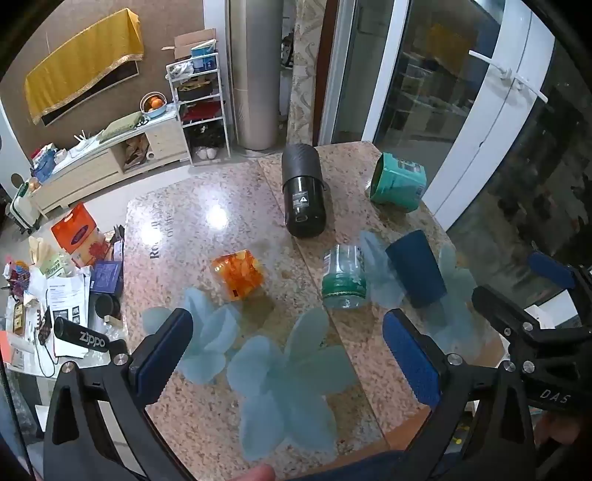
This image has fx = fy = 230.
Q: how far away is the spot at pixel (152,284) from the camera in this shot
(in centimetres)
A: 34.2 cm.
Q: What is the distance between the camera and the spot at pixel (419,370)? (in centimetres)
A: It's roughly 6.9 cm from the lens.
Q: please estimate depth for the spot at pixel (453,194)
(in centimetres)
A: That's 67.6 cm.
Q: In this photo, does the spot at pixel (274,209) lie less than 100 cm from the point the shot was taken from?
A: Yes.
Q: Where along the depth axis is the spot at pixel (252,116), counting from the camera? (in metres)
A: Maybe 1.430 m.
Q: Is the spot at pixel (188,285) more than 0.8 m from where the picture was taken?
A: No.
